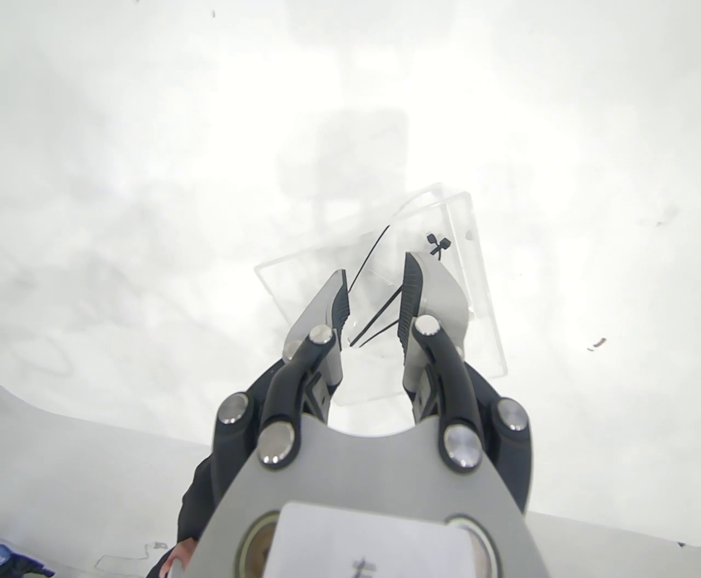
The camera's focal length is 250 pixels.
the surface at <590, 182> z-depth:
119 millimetres.
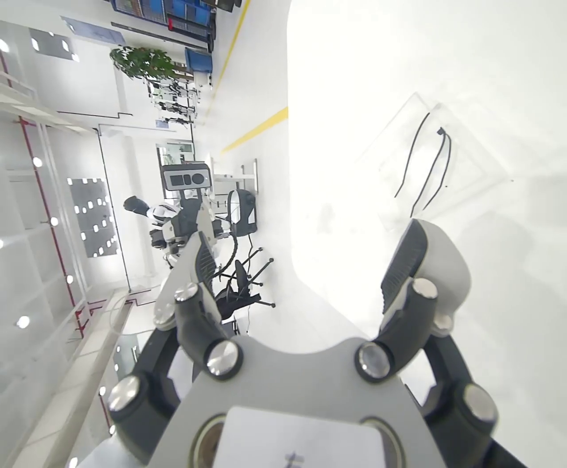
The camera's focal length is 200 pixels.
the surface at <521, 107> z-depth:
142 millimetres.
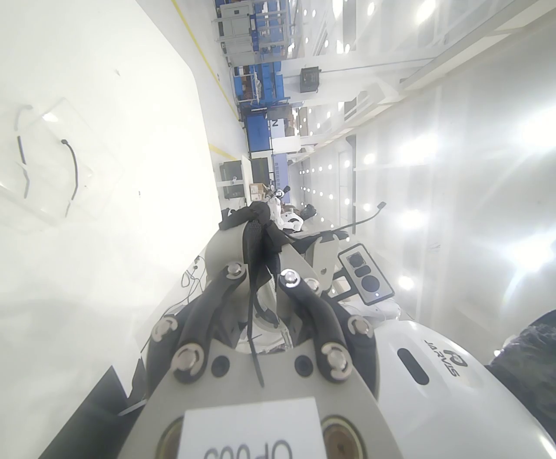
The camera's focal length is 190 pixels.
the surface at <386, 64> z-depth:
4148 millimetres.
